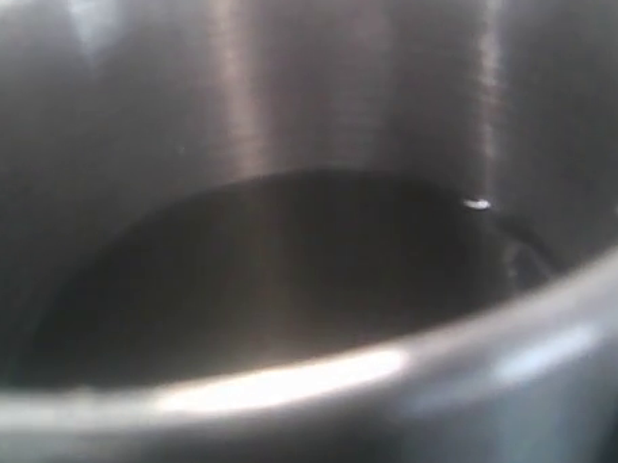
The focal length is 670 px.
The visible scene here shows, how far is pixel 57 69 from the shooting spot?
0.105 meters

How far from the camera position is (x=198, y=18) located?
0.114 m

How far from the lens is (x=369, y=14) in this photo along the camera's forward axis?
0.365 feet

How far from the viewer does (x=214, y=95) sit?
0.405 ft

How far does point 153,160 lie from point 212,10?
0.030m

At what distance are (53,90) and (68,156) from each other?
0.038 ft

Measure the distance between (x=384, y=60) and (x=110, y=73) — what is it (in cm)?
4.7

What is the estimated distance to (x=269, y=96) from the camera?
126 mm

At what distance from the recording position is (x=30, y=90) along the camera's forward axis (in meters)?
0.101

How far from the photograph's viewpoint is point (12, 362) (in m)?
0.112

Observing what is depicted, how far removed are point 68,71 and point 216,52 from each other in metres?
0.026

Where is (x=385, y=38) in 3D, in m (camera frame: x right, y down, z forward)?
(0.013, -0.033, 0.113)

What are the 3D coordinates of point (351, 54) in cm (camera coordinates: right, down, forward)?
(0.8, -3.1, 11.8)

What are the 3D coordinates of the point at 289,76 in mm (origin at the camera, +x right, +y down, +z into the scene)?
(-4, -29, 123)

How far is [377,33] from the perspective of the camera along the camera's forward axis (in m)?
0.113

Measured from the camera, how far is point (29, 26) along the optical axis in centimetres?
9.9
